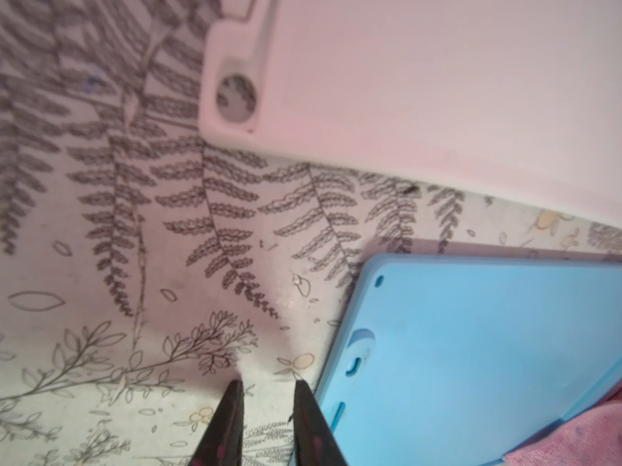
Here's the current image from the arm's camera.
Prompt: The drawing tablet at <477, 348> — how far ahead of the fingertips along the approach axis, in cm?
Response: 2.7 centimeters.

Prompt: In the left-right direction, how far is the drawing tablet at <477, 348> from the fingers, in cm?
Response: 9.8 centimeters to the right.

